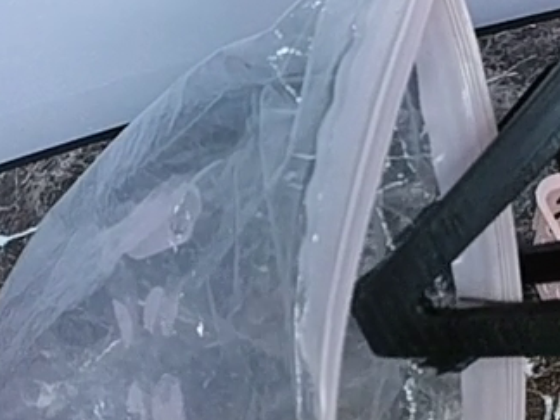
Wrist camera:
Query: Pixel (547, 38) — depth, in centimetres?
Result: Depth: 54.6 centimetres.
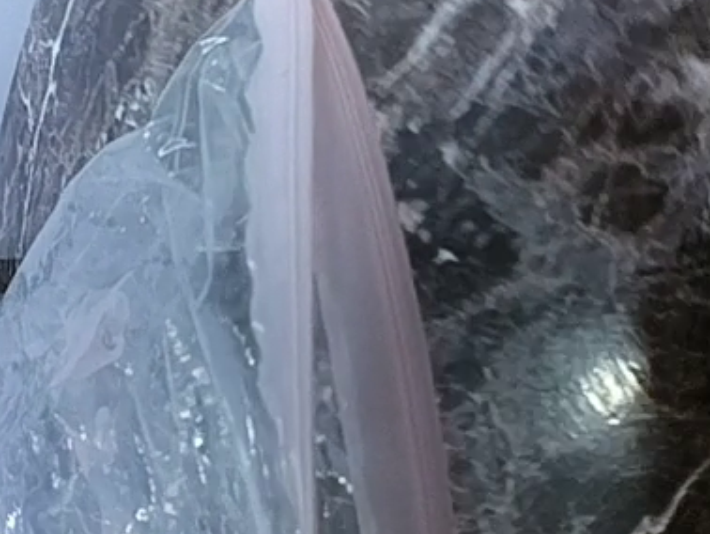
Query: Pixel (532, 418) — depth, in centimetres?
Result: Depth: 14.0 centimetres.
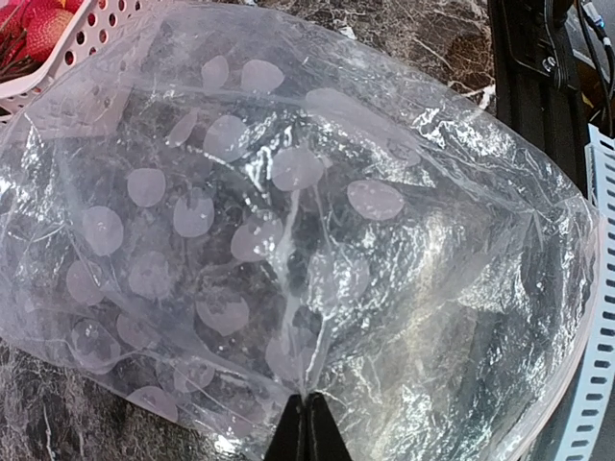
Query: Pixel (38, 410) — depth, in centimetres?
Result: Depth: 15.5 centimetres.
